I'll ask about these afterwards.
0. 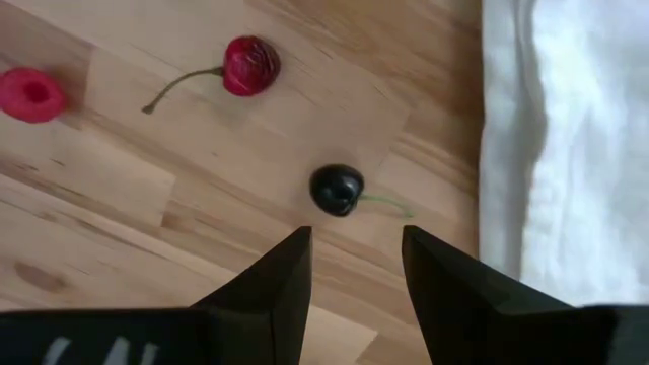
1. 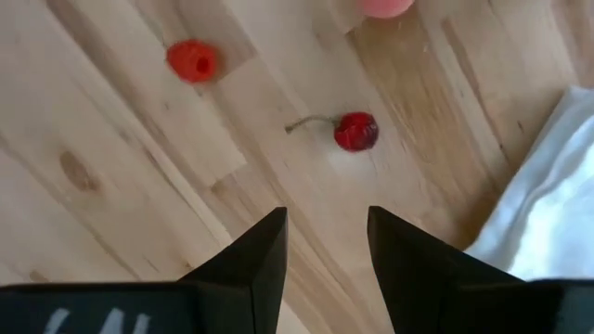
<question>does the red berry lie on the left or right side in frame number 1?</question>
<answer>left</answer>
